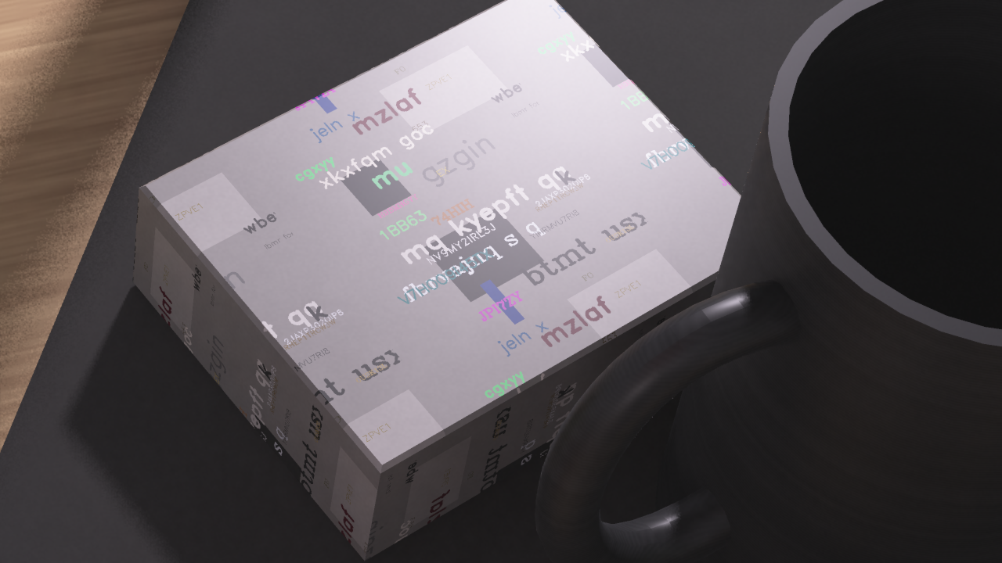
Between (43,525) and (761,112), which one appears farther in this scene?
(761,112)

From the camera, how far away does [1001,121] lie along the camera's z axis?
54.5 cm

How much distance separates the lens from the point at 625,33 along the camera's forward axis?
0.642 meters

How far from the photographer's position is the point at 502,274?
22.41 inches

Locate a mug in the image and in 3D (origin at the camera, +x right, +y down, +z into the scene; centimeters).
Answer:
(821,342), at (4.7, 0.9, 49.9)

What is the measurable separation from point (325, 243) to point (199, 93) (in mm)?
64

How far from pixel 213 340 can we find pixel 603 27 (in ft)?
0.365

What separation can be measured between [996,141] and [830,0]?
0.110m

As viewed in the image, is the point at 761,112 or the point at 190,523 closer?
the point at 190,523

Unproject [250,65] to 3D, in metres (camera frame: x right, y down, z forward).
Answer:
(-0.046, -0.040, 0.626)

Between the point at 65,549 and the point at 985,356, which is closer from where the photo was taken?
the point at 985,356

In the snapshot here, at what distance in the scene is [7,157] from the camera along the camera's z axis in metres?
0.617

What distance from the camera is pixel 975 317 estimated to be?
583 millimetres

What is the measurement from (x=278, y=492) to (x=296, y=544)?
0.011 m

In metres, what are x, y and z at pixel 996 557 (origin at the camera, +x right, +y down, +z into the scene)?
(0.077, 0.043, 0.529)

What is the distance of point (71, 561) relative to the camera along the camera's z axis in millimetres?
559

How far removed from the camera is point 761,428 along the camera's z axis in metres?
0.524

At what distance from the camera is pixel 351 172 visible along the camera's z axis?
57.8cm
